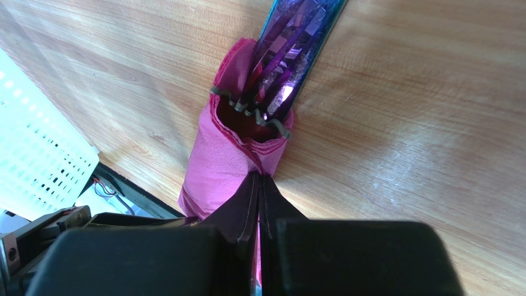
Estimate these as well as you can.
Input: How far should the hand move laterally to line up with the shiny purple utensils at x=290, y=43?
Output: right: 0.010 metres
